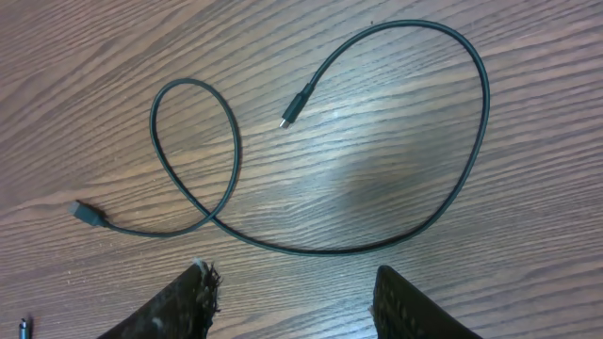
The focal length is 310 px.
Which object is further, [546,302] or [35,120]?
[35,120]

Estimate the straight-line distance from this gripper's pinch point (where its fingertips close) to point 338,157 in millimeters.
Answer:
164

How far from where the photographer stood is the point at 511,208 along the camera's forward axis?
8.87 inches

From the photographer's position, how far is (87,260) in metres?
0.316

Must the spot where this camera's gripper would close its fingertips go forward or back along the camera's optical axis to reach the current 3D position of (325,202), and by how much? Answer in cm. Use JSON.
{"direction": "forward", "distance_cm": 16.0}

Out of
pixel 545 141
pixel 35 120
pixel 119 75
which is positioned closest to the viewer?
pixel 545 141

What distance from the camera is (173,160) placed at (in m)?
0.282

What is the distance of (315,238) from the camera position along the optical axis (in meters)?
0.260

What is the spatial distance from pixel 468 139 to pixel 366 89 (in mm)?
85

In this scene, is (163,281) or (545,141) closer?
(545,141)

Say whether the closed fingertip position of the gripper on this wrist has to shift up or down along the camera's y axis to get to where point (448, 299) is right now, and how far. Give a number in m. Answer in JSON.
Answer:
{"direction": "down", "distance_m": 0.070}

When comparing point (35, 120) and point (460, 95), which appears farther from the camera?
point (35, 120)

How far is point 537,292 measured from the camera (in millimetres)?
227

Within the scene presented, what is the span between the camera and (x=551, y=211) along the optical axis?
0.220 m

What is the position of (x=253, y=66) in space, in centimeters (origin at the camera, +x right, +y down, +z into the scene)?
(-3.8, -8.6, 25.7)

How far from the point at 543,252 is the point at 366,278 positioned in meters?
0.131

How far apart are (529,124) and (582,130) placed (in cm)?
3.3

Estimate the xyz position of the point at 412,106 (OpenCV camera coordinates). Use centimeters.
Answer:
(8.7, -4.7, 23.3)

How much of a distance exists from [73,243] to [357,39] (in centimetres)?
34.3

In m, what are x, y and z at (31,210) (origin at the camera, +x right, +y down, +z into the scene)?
(-0.287, 0.045, 0.325)

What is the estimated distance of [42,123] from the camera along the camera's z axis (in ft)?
1.020

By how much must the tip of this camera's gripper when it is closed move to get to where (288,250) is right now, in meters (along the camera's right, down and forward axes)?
(-0.008, 0.037, 0.171)

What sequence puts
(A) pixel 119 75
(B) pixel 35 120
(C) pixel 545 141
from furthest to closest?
(B) pixel 35 120, (A) pixel 119 75, (C) pixel 545 141

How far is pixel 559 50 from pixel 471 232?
141 millimetres

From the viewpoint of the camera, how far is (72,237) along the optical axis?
31.7 cm

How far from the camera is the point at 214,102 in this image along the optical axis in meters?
0.268
